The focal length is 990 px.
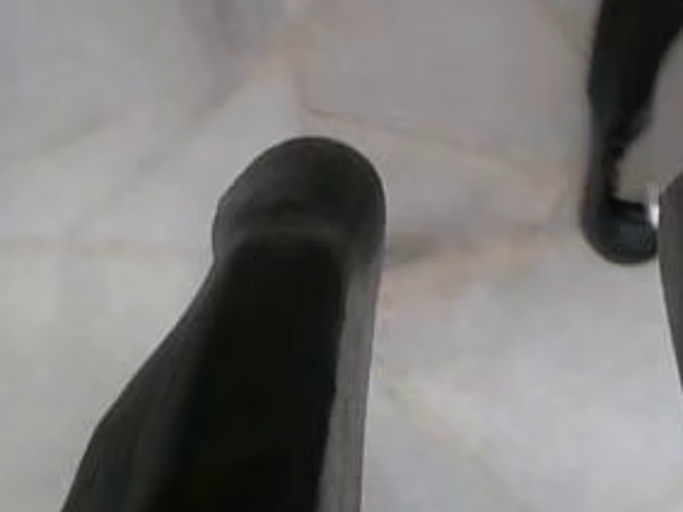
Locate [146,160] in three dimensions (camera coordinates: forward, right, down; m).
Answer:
(0.616, -0.118, -0.059)

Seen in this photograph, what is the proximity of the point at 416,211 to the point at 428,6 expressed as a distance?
12.4cm

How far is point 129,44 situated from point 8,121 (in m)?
0.091

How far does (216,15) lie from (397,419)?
27.4 cm

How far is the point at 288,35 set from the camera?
0.580 meters

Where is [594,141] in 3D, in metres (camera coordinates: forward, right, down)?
(0.570, 0.150, -0.067)

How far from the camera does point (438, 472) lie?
647 mm

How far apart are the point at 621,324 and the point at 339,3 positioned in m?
0.260

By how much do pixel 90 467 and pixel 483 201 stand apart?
53.3 cm

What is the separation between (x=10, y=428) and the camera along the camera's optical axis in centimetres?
68.4

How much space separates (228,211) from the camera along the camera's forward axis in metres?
0.090

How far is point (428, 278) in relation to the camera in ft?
2.005

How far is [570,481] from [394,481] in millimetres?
113

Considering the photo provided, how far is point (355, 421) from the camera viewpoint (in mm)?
80

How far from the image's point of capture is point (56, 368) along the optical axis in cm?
66.6

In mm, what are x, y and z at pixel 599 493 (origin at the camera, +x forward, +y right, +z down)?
(636, 166, 152)

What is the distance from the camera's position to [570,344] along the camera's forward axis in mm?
610

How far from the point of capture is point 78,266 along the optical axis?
643 millimetres
